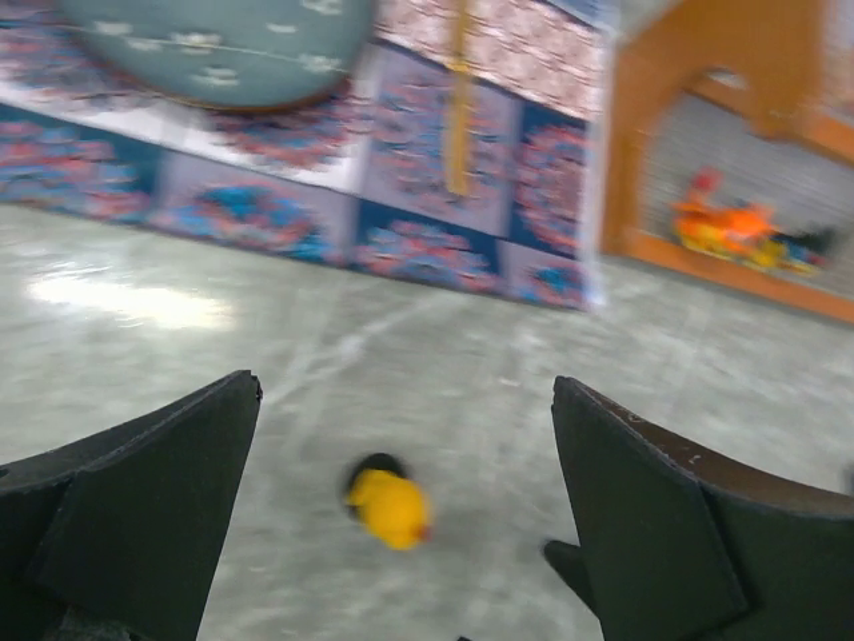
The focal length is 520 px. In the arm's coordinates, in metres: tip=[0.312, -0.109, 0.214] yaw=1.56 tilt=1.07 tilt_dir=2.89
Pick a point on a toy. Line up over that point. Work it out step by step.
Toy: at (383, 500)
Where the gripper would land: (293, 391)
Gap right in the picture ≈ 0.047 m
Gap up in the picture ≈ -0.062 m
Picture right, in the arm's axes = (cos(yaw), sin(yaw)) = (cos(1.56), sin(1.56)) = (0.011, 1.000)
Picture up, in the arm's axes = (-sin(yaw), cos(yaw)) = (-1.000, 0.011)
Move = gap right * picture right + gap up * picture up = 0.047 * (0.011, 1.000) + (-0.062) * (-1.000, 0.011) = (0.063, 0.046) m
New position = tip + move = (0.312, -0.109) + (0.063, 0.046) = (0.375, -0.063) m
Distance to move = sqrt(0.063^2 + 0.046^2) = 0.078 m
Lined up already (within 0.02 m)? 0.078 >= 0.02, so no
